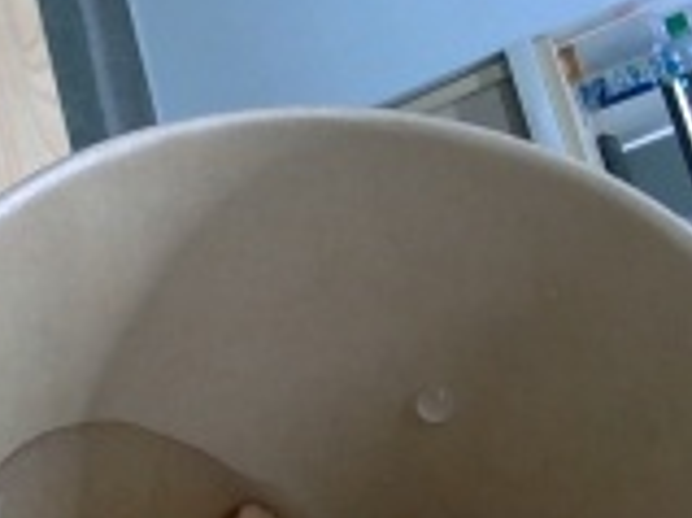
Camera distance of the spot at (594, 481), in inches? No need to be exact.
That's 4 in.
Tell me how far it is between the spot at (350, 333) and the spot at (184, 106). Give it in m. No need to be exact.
I get 1.59 m.
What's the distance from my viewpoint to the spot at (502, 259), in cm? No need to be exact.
I'd say 11 cm.
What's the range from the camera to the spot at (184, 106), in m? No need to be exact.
Its depth is about 1.66 m.
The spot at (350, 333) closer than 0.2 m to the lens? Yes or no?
yes
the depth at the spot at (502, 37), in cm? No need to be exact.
147 cm, roughly.
